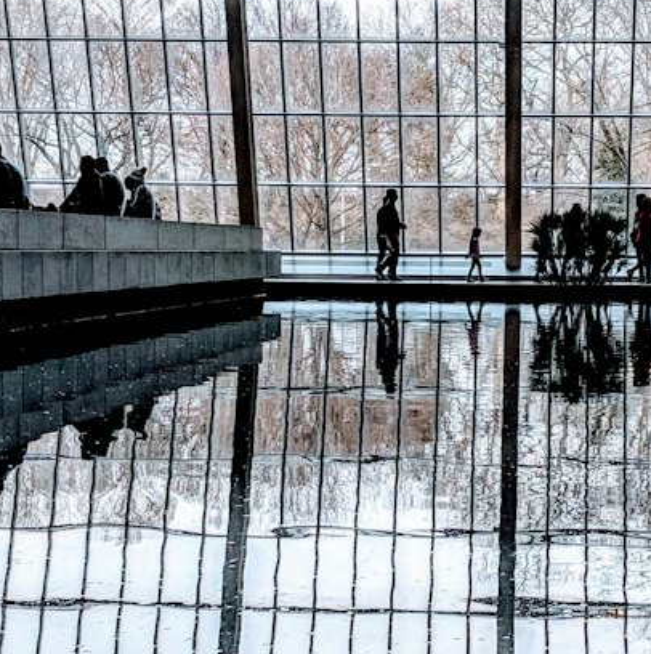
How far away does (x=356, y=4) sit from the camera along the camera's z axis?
33599 mm

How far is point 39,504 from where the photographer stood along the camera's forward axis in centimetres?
674

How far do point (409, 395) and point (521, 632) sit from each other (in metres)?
7.15

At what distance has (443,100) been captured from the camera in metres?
34.4

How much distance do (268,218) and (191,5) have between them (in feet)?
15.4

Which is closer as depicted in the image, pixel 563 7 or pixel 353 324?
pixel 353 324

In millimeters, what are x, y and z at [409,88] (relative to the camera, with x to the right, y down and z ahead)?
(1471, -4185, 34303)

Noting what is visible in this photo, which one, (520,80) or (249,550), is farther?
(520,80)

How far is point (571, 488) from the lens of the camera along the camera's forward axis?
7.44 metres

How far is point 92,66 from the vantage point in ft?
110

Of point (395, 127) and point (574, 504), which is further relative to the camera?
point (395, 127)

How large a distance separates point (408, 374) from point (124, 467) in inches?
236

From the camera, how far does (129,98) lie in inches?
1334

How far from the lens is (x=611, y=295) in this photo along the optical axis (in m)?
31.0

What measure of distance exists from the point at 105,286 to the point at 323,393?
379 inches

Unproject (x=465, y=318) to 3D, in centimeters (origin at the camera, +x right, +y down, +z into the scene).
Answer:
(168, -10, 2349)

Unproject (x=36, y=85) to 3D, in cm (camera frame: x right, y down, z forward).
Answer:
(-502, -419, 3345)

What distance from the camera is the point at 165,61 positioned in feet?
110

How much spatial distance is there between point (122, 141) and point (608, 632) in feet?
98.8

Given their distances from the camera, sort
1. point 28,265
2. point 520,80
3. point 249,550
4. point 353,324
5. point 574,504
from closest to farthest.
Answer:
point 249,550, point 574,504, point 28,265, point 353,324, point 520,80

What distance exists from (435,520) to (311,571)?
1141mm

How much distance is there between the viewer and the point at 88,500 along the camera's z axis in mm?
6837

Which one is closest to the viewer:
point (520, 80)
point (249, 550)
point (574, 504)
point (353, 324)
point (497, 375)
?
point (249, 550)
